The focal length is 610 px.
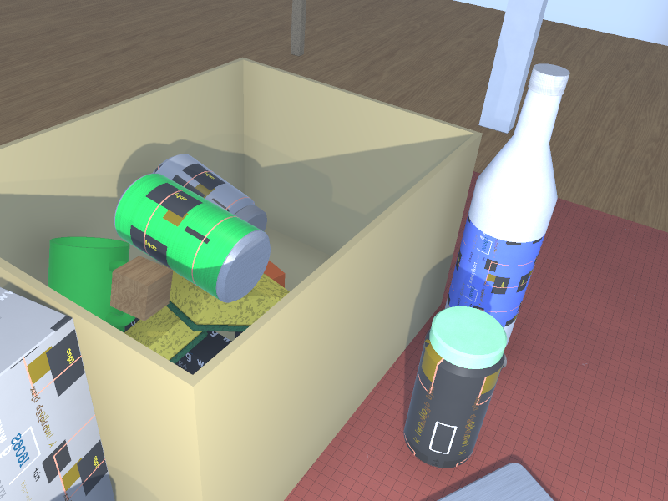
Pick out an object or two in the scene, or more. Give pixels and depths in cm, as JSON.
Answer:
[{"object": "jar", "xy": [454, 385], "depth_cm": 47.3}, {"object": "block", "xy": [141, 287], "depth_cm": 46.8}, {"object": "can", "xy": [192, 236], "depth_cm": 47.8}, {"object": "bottle", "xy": [511, 209], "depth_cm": 55.1}]

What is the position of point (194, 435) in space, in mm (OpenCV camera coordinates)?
(-77, 102, 336)

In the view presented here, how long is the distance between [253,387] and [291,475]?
0.159m

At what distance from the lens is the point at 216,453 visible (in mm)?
363

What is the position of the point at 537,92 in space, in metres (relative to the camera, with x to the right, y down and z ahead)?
(0.171, -0.133, 0.512)

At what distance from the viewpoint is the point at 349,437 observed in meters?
0.558

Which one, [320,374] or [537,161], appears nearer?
[320,374]

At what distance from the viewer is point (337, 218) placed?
2.431ft

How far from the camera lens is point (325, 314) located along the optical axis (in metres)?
0.425

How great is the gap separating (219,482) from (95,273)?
0.233 metres

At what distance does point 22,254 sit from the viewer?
54.8cm

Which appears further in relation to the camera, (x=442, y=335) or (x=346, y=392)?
(x=346, y=392)

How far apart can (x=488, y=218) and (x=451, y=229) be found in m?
0.067

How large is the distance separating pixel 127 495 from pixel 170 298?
162 millimetres

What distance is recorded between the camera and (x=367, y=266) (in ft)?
1.515

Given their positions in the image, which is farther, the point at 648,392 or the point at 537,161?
the point at 648,392

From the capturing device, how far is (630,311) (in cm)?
74.0

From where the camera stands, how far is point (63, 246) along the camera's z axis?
51.9 cm
